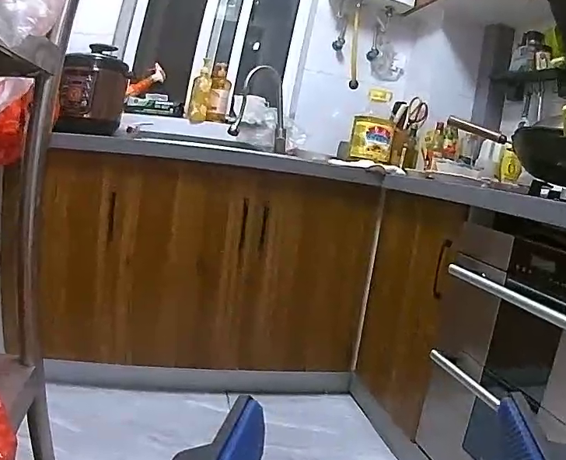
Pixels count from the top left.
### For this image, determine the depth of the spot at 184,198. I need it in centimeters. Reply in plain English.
From the viewpoint of this photo, the spot at 184,198 is 138.2 cm away.

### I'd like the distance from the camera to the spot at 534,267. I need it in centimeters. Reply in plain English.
Looking through the camera, the spot at 534,267 is about 79.4 cm away.

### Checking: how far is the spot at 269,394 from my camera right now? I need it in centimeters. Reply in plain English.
Along the camera's viewing axis, the spot at 269,394 is 154.0 cm out.

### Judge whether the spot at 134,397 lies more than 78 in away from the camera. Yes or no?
no

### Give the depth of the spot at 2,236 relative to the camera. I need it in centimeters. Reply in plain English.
In this image, the depth of the spot at 2,236 is roughly 128.4 cm.

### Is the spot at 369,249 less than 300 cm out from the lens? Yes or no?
yes

